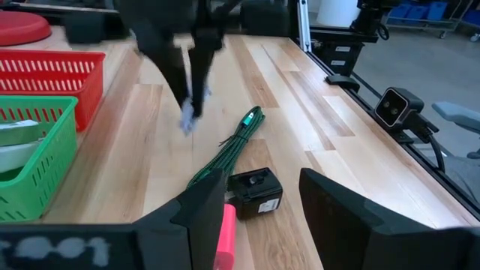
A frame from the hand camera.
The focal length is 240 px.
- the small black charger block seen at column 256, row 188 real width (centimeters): 4.6
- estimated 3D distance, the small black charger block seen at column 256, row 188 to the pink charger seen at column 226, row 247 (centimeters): 5.9
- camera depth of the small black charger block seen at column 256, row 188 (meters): 0.206
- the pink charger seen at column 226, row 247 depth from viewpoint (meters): 0.161
